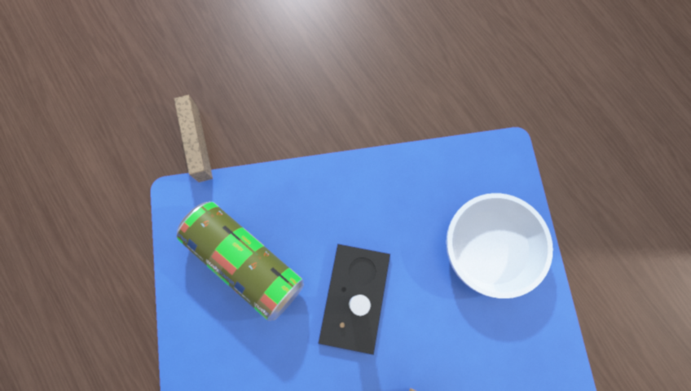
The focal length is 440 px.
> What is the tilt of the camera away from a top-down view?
13 deg
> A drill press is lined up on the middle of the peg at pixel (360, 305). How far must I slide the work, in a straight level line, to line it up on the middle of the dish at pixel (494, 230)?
15.8 cm
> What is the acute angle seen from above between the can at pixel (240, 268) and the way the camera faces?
52 deg
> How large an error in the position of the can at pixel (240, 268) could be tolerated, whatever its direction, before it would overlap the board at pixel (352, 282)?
2.7 cm
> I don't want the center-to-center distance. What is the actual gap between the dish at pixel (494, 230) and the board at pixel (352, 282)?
5.9 cm
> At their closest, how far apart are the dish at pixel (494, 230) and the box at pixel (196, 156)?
26.5 cm
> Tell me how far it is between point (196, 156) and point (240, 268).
13.4 cm
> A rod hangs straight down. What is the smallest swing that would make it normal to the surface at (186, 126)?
0 deg
